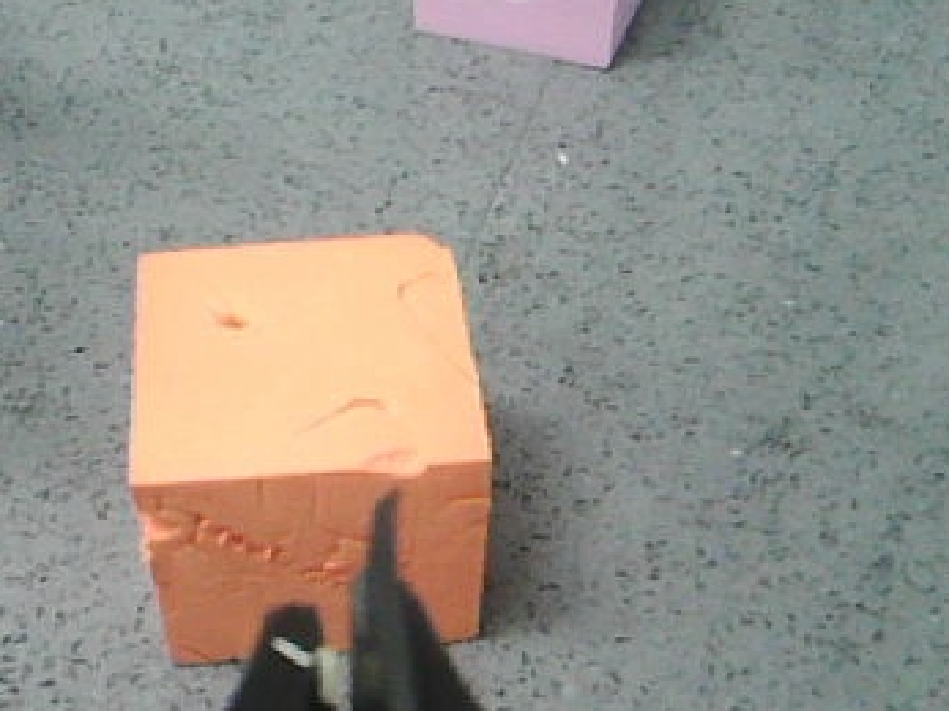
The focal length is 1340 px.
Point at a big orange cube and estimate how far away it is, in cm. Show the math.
Pixel: (304, 381)
Edges: (130, 461), (488, 432)
Apparent span = √((488 - 130)² + (461 - 432)²) = 359 px
Real span ≈ 6.2 cm
Distance from the camera = focal length · real span / apparent span = 1340 · 6.2 / 359 = 23.1 cm
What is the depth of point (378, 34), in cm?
42.4
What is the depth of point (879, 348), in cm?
32.4
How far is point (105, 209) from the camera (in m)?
0.37
